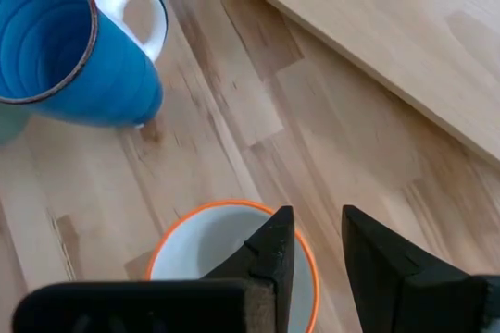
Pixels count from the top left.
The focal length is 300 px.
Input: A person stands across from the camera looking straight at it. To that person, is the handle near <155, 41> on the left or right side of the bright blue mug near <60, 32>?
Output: Left
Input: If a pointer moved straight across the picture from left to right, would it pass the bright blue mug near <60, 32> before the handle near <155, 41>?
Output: Yes
